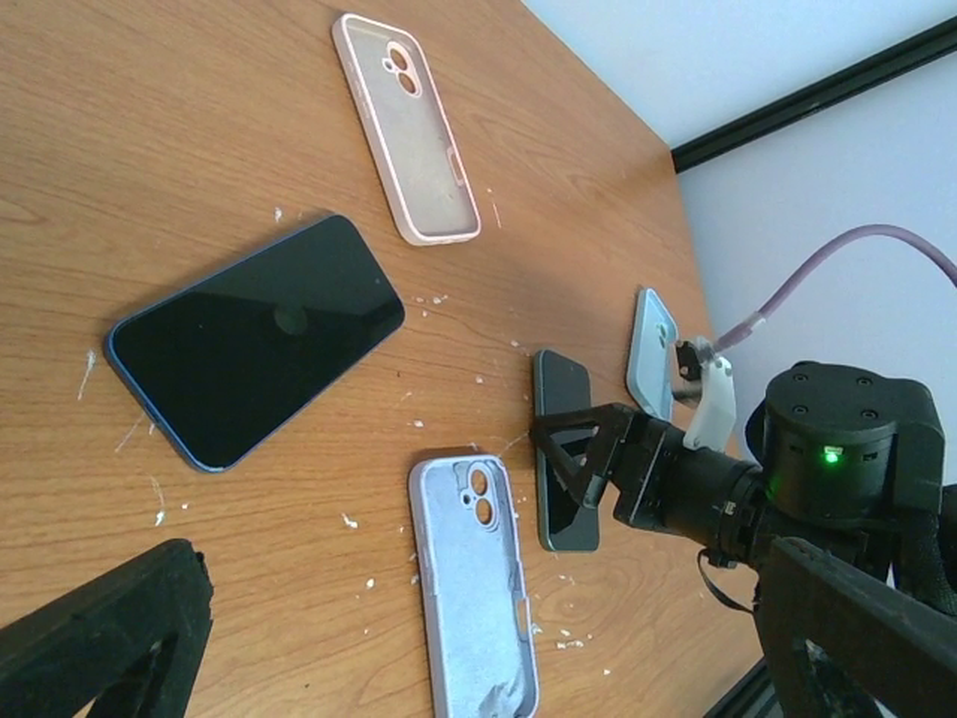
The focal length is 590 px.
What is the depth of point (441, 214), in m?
0.393
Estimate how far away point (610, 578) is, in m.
0.454
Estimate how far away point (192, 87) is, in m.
0.275
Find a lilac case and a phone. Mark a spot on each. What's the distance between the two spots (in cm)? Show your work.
Lilac case: at (470, 561), depth ≈ 33.7 cm
Phone: at (231, 355), depth ≈ 25.1 cm
Offset across the image ≈ 15.6 cm
Depth offset = 33.7 − 25.1 = 8.6 cm
Total distance = √(offset across the image² + depth offset²) = √(15.6² + 8.6²) = 17.8 cm
